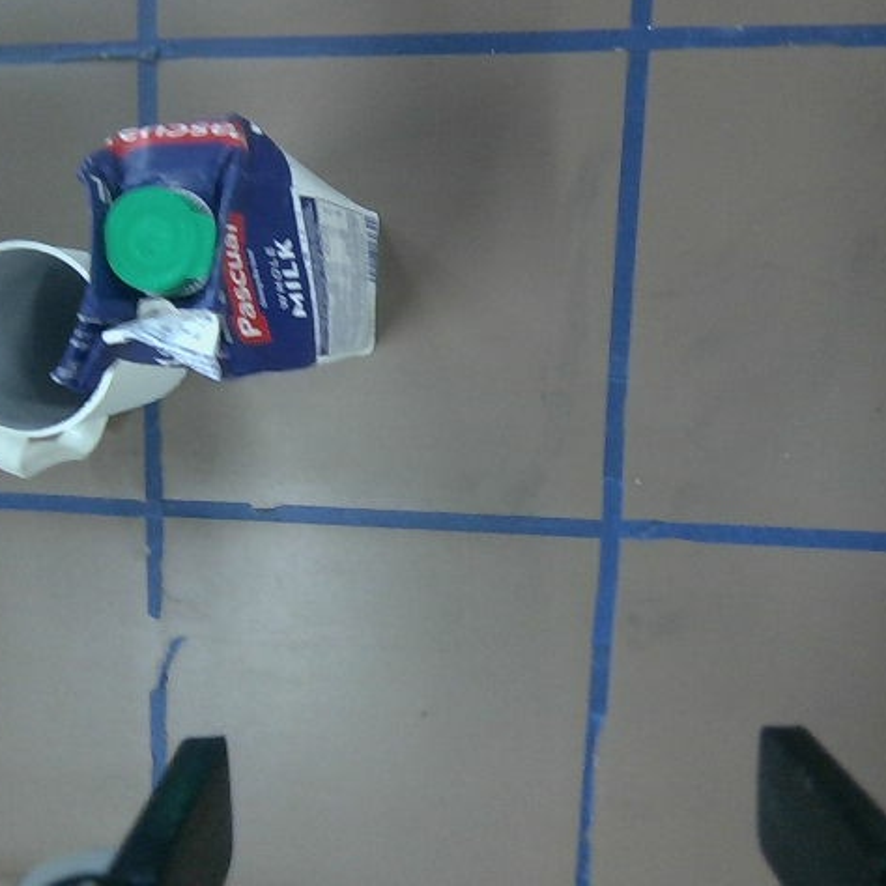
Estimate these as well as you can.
What's the straight-line gap from fingertip to the cup at column 6, row 311 (centimetres)?
=> The cup at column 6, row 311 is 33.8 centimeters away.
How far is the handle at column 19, row 455 from the end effector fingertips (centimetres)?
=> That's about 29.9 centimeters.
teleop check: sideways distance from claw to the green cap (centimetres)?
=> 8.9 centimeters to the left, approximately.
